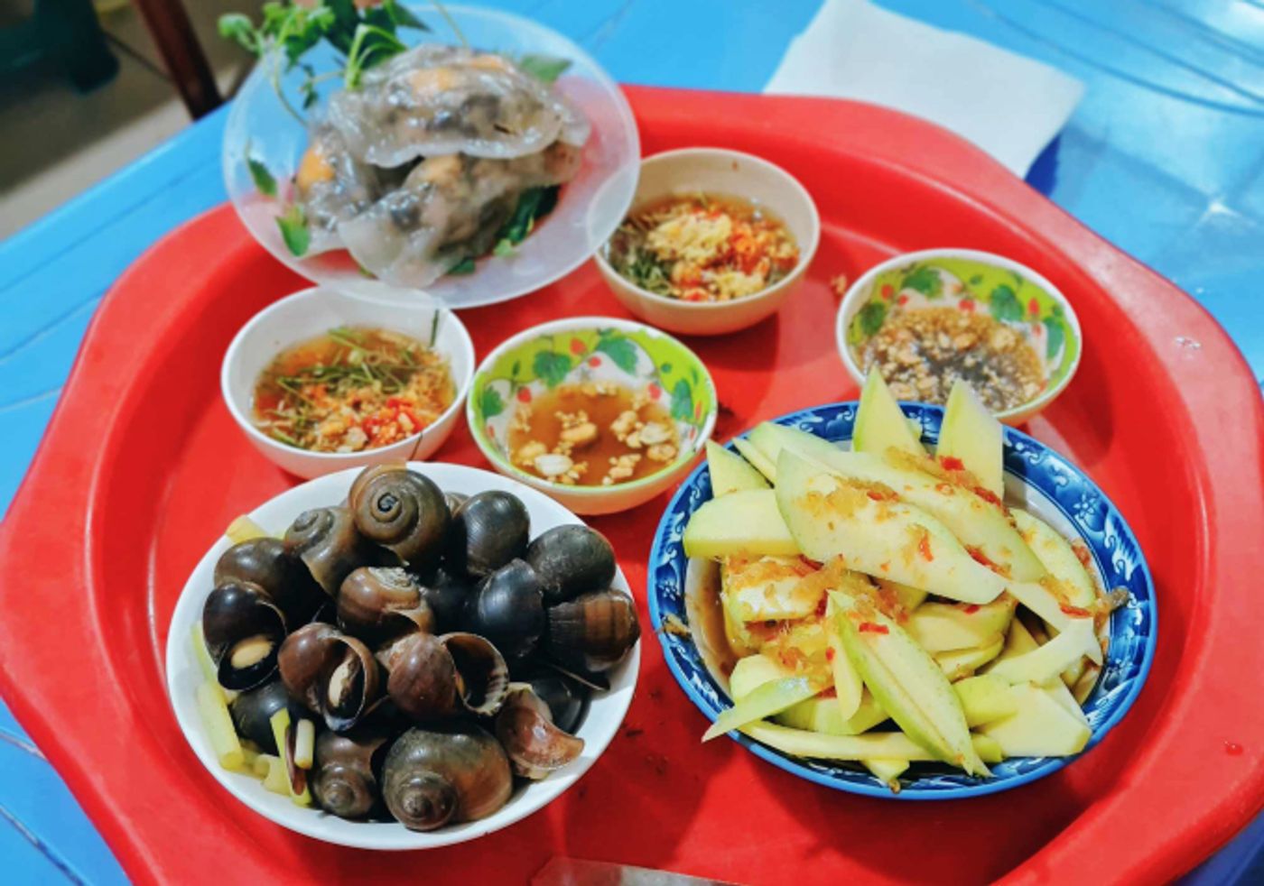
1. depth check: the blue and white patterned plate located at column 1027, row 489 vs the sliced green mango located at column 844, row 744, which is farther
Farther: the blue and white patterned plate
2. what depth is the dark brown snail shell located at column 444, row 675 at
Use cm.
Somewhere near 49.8 centimeters.
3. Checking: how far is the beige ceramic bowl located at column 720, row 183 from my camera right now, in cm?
78.6 centimeters from the camera.
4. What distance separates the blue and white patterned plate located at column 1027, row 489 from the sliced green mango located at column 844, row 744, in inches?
About 5.7 inches.
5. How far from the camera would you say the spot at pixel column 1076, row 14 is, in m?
Looks like 0.912 meters.
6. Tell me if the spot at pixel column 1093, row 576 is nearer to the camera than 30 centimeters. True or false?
false
